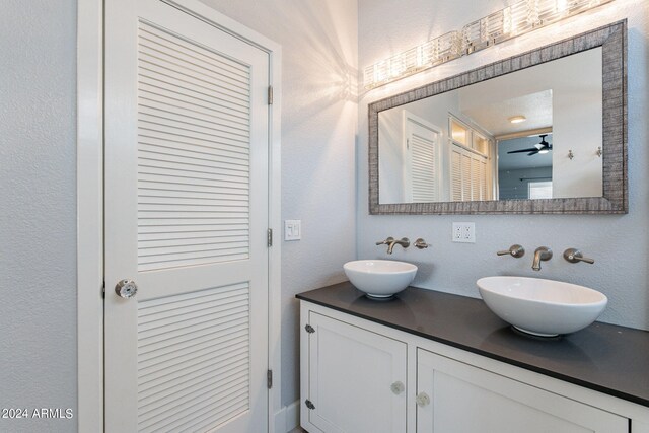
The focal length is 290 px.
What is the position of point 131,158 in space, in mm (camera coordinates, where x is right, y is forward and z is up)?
(-727, 1089, 218)

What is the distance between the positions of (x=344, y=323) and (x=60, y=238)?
1.11 metres

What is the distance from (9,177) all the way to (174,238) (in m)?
0.51

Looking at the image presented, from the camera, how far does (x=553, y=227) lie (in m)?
1.25

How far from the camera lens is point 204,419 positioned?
1.29 m

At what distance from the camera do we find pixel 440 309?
131cm

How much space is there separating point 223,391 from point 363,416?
2.13 ft

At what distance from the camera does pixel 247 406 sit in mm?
1438

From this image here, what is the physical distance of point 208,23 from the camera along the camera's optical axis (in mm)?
1292

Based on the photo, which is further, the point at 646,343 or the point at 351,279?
the point at 351,279

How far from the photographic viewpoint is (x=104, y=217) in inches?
40.4

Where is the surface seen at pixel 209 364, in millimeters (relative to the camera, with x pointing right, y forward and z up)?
(-519, 1305, -668)

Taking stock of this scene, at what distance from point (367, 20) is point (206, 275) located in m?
1.93

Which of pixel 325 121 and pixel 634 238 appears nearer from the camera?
pixel 634 238

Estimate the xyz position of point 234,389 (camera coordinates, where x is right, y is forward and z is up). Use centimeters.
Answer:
(-43, 139, -83)

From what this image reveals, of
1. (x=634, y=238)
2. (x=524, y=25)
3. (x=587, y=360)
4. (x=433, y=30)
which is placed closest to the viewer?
(x=587, y=360)

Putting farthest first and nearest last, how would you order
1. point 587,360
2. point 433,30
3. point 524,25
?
point 433,30
point 524,25
point 587,360

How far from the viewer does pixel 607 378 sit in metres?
0.75

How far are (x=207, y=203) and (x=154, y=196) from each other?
0.21 m

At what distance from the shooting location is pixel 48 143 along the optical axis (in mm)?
920

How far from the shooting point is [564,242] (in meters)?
1.22

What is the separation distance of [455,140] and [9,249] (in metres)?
1.89

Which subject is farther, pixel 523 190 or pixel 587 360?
pixel 523 190
